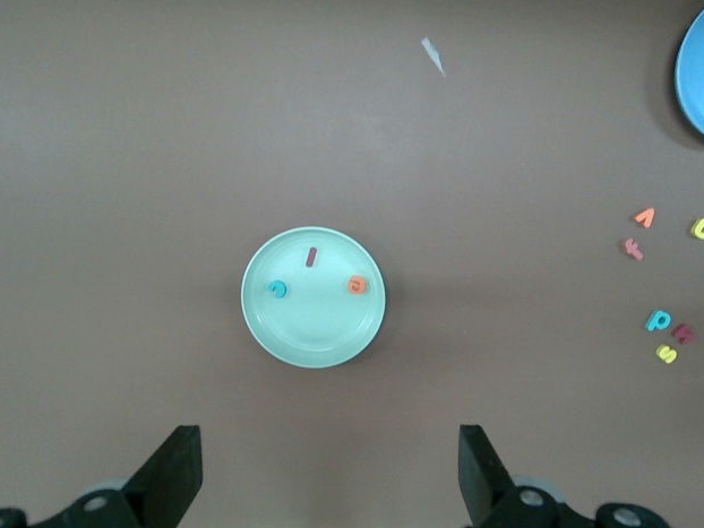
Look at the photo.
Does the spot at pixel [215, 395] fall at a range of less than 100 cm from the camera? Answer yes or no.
Yes.
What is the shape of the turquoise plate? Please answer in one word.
Round
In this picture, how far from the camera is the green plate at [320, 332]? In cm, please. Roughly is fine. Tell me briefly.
Somewhere near 63 cm.
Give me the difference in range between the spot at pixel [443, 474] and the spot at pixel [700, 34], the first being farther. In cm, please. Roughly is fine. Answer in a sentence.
The gap is 12 cm.
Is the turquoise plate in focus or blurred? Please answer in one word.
Focused
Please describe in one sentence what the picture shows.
A light turquoise plate holding three small colourful pieces rests on a plain grey-brown surface, with more small colourful letter-like pieces and part of a blue object to the right, and two dark gripper fingers at the bottom.
